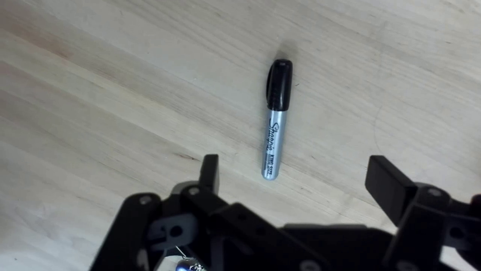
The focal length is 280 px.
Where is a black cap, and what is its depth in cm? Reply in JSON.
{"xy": [279, 78], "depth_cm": 27.4}
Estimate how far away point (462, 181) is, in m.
0.304
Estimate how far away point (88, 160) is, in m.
0.394
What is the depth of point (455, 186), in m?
0.307
